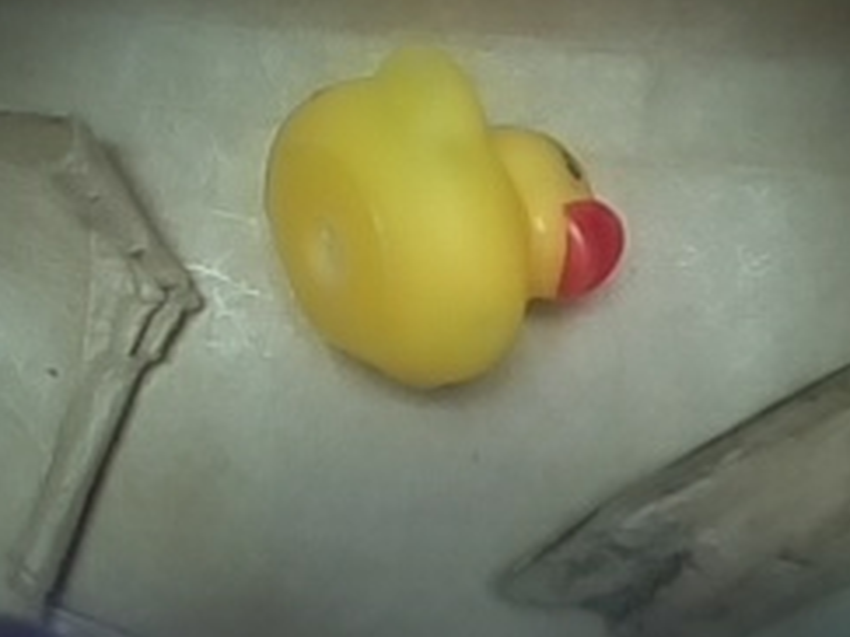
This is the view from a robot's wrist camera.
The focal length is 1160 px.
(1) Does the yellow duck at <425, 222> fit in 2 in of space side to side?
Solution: Yes.
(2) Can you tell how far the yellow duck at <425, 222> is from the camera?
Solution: 10.7 cm.
